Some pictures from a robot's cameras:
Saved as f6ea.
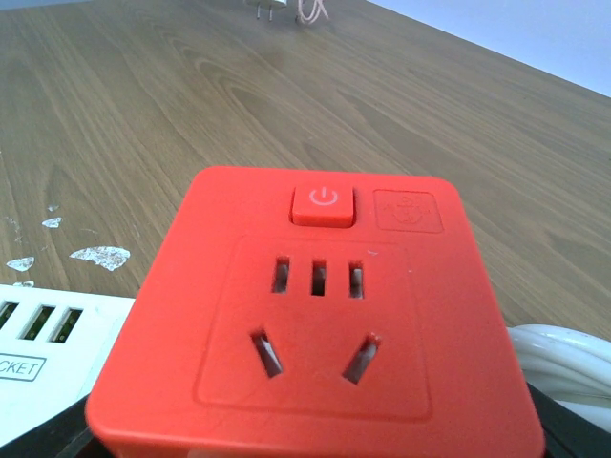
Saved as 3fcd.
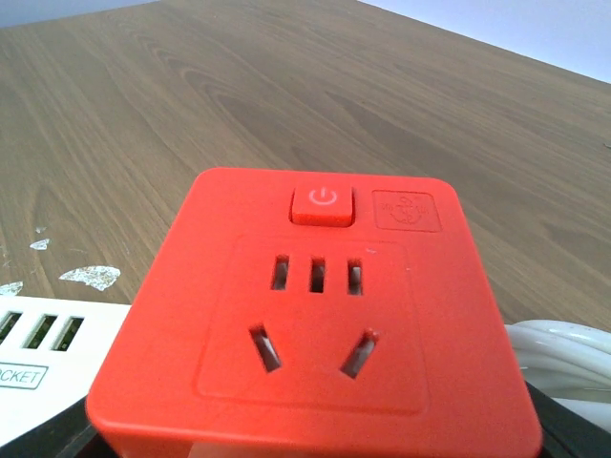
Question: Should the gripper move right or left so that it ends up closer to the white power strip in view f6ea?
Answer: left

